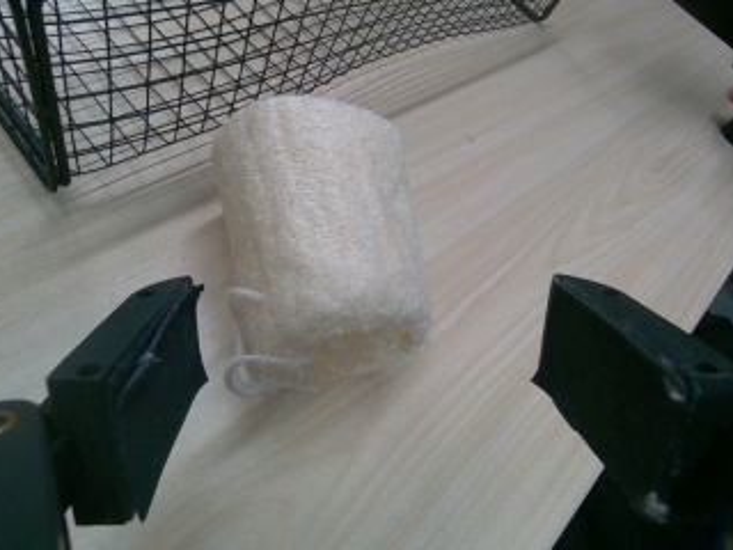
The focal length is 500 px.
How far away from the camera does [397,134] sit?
172 mm

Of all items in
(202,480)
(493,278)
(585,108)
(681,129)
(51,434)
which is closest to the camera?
(51,434)

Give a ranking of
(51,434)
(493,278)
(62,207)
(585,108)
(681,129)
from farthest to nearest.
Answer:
(681,129), (585,108), (493,278), (62,207), (51,434)

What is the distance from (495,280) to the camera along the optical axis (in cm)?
23.6

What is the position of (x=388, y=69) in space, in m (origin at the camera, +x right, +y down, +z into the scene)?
(0.012, -0.117, 0.286)

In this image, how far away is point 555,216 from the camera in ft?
0.91

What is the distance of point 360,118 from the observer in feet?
0.51

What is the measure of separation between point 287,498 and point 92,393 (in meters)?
0.11

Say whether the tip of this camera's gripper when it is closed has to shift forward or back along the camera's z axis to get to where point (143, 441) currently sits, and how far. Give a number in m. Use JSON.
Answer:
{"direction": "back", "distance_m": 0.044}

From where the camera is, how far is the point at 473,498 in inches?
7.05

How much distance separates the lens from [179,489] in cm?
14.3

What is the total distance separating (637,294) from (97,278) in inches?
10.09

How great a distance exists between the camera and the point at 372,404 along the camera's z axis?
0.18 m

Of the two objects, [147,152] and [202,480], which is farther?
[147,152]

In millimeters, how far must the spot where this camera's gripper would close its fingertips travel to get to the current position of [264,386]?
47

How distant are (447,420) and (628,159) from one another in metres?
0.24

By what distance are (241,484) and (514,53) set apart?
325 mm

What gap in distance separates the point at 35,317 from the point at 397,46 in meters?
0.25

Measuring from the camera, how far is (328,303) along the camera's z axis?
12.9 cm

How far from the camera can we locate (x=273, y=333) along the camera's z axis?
0.13 m

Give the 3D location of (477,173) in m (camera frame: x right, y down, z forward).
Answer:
(0.058, -0.054, 0.269)

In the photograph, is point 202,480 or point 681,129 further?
point 681,129

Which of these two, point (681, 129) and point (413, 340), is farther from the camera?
point (681, 129)

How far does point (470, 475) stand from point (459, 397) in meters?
0.03

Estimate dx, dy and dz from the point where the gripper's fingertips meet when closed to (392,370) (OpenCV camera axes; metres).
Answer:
(0.010, 0.029, 0.078)

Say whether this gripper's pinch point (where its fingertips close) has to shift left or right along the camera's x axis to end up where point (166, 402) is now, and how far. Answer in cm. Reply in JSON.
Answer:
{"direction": "left", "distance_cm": 3.2}

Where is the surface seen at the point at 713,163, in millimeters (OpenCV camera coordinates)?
(246, -79, 375)
